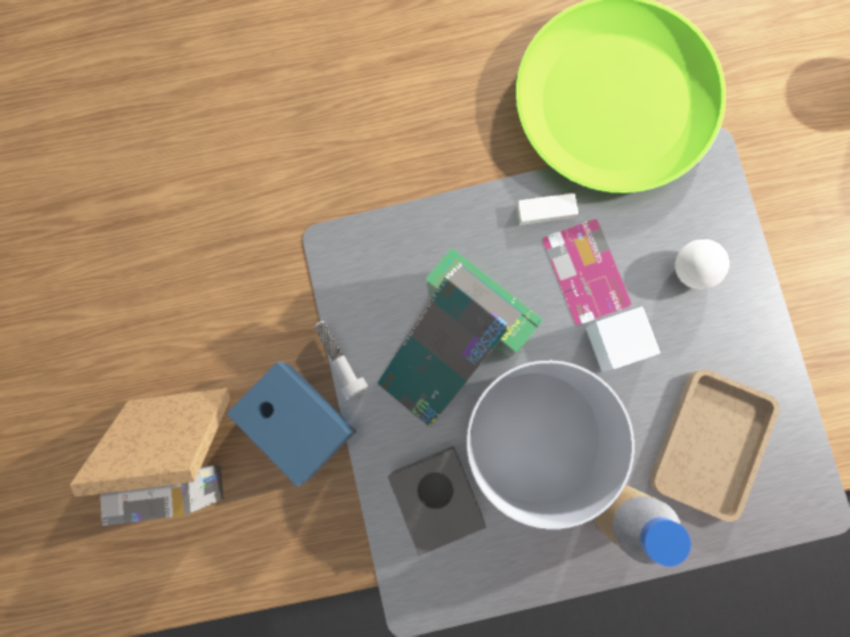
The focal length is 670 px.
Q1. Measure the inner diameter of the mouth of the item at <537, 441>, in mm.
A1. 120 millimeters

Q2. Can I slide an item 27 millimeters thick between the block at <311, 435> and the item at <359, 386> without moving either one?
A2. No

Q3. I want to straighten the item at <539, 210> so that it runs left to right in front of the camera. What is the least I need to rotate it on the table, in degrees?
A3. 7 degrees

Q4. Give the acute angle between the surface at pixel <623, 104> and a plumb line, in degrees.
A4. 90 degrees

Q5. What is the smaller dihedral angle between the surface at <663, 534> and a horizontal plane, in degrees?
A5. 0 degrees

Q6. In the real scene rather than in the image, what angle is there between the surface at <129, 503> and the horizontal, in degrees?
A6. 0 degrees

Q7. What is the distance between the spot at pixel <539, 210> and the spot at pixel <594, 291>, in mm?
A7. 88 millimeters

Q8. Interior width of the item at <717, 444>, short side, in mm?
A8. 67 millimeters

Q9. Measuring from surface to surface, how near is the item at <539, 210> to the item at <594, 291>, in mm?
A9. 7 millimeters

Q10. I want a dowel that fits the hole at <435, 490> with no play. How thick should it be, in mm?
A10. 29 millimeters

